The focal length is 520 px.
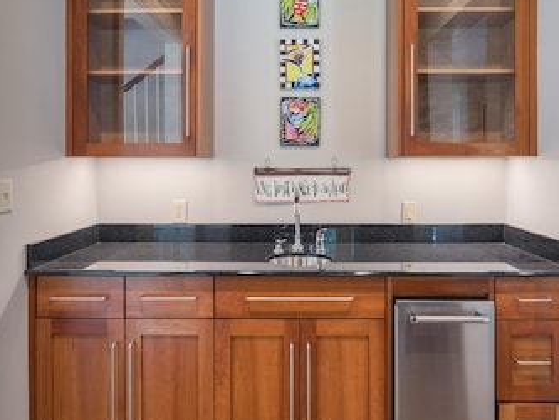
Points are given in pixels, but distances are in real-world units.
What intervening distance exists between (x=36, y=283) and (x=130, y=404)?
1.95ft

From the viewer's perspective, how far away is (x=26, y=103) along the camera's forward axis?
1.96 metres

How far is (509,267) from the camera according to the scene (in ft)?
6.74

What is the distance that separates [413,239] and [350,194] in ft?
1.29

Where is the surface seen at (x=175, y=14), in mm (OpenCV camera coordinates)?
(-466, -880, 2247)

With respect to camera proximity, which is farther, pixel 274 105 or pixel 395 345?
pixel 274 105

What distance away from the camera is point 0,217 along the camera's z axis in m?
1.85

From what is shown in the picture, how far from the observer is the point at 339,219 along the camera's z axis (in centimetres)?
264

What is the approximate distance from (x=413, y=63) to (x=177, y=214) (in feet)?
4.49

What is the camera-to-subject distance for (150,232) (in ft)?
8.77

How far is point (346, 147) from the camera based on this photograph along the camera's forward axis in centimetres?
260

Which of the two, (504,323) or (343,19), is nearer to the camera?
(504,323)

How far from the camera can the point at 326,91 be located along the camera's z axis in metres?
2.57

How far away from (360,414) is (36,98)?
1.77 metres

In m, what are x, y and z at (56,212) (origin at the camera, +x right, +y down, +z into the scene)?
(-0.97, 0.00, 2.27)

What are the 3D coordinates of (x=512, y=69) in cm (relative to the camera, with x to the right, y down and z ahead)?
(102, -62, 220)

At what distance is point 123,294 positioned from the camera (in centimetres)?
207

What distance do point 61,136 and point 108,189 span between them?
0.49 m

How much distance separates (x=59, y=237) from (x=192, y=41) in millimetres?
1034

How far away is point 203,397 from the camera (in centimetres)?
210

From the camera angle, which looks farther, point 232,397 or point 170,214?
point 170,214
